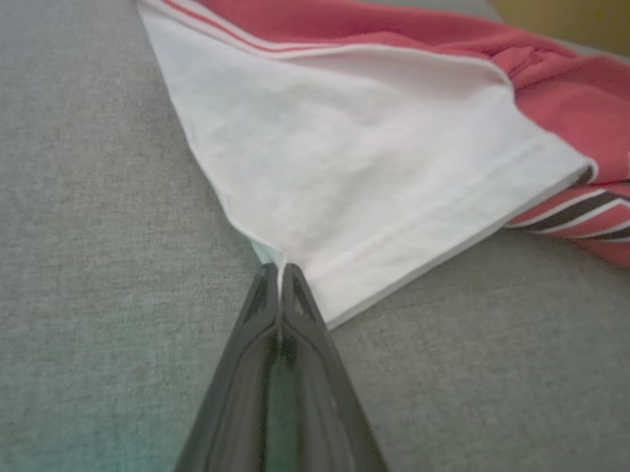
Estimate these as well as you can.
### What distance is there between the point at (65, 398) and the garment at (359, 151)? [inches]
Around 4.7 inches

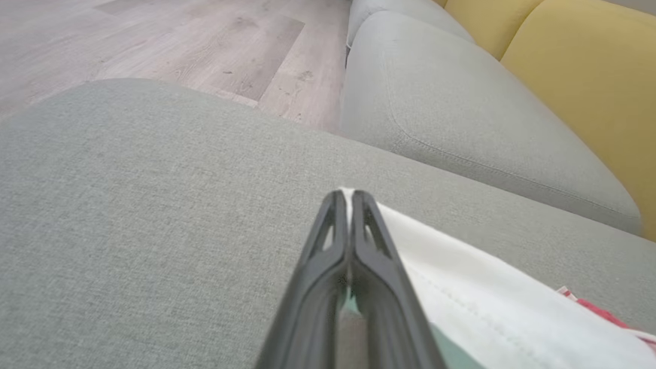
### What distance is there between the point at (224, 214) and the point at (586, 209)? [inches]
Around 24.9 inches

